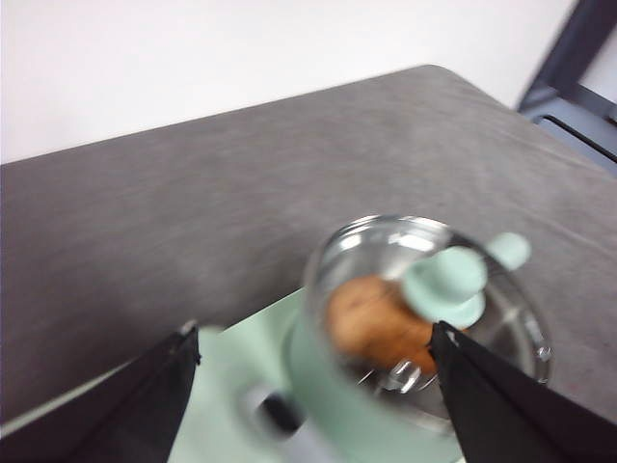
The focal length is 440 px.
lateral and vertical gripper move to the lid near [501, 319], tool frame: 0.131 m to the right / 0.097 m down
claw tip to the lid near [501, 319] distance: 0.233 m
